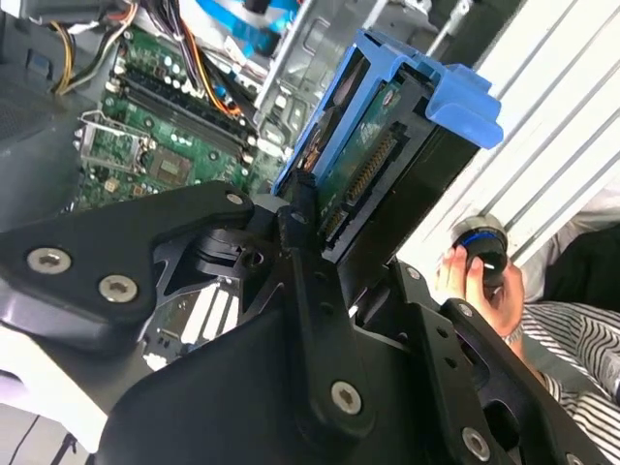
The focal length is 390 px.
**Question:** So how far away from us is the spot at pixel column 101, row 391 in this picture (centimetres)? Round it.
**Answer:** 6 cm

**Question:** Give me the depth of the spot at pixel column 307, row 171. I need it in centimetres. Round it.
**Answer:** 16 cm

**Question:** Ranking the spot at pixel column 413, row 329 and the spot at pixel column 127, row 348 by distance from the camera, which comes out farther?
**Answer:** The spot at pixel column 413, row 329

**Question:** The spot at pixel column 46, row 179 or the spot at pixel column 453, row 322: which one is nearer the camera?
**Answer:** The spot at pixel column 453, row 322

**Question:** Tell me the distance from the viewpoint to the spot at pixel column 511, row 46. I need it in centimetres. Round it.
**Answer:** 37 cm

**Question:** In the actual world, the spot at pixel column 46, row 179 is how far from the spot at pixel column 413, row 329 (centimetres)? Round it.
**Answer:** 41 cm

